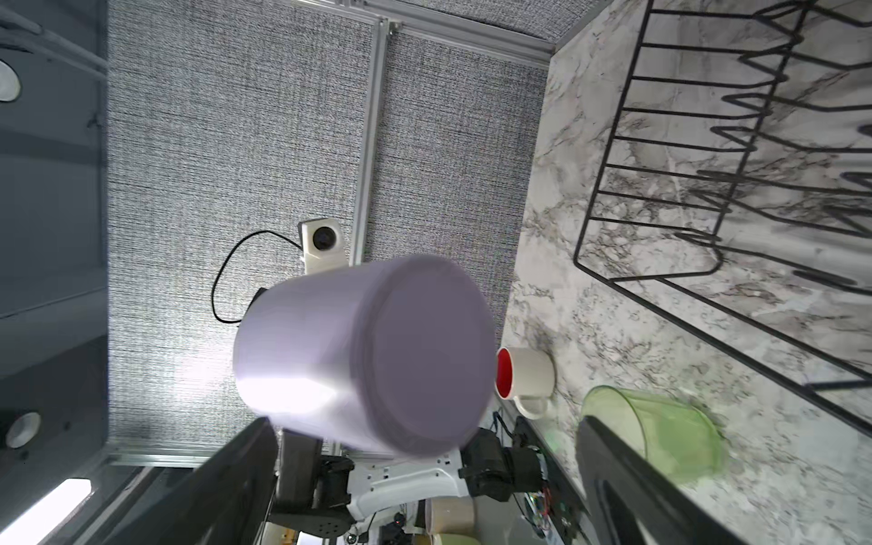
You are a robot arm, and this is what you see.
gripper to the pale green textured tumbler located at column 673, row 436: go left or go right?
right
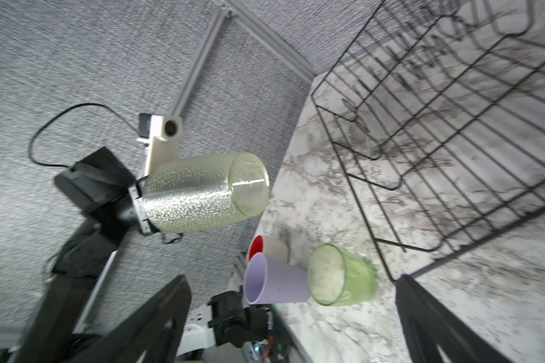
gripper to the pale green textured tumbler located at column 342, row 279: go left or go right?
right
